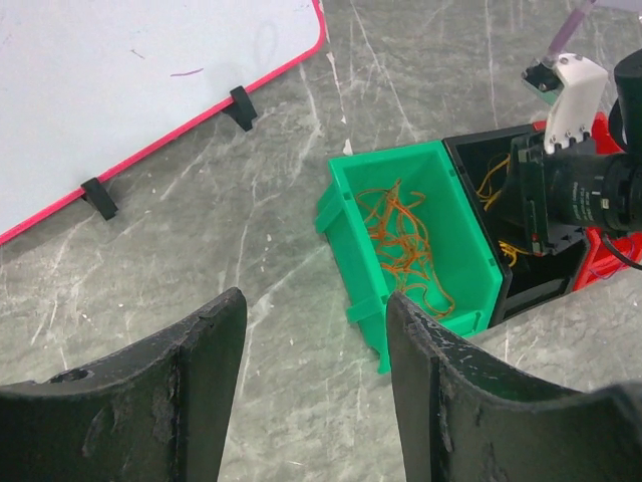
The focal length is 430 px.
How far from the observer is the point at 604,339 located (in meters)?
0.483

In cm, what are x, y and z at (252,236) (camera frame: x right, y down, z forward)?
(-6.3, -0.4, 40.3)

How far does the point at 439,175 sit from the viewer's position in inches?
15.78

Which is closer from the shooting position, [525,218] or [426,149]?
[525,218]

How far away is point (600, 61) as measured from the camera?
0.658 m

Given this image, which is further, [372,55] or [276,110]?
[372,55]

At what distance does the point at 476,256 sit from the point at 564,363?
0.608 feet

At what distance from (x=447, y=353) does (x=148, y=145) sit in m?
0.343

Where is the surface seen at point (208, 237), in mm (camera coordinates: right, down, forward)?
(-101, -3, 391)

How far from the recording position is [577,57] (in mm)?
321

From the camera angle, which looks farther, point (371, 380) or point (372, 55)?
point (372, 55)

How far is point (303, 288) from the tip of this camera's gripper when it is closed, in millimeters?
253

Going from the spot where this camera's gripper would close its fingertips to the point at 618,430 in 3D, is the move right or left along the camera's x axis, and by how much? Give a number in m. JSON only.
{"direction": "right", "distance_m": 0.026}

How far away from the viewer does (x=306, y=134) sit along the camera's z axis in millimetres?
457

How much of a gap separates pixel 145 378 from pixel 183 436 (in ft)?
0.067

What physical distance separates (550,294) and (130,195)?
419 millimetres

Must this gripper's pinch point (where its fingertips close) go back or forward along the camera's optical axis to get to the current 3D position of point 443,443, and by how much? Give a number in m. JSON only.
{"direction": "back", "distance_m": 0.077}

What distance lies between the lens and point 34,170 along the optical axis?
0.326 m

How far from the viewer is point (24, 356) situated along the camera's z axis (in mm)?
323

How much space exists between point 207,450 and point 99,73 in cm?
32.5

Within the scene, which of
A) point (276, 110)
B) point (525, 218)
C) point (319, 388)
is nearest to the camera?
point (525, 218)

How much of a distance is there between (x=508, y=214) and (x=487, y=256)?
0.141 feet

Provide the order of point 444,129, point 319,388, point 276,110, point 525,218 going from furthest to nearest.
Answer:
point 444,129, point 276,110, point 319,388, point 525,218

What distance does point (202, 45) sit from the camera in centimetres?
37.4

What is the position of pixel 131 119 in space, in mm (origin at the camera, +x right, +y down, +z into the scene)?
(-154, -98, 356)

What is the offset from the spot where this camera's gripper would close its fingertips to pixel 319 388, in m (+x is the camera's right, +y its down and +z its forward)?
(0.001, 0.110, 0.227)

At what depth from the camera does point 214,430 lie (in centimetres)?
11.0
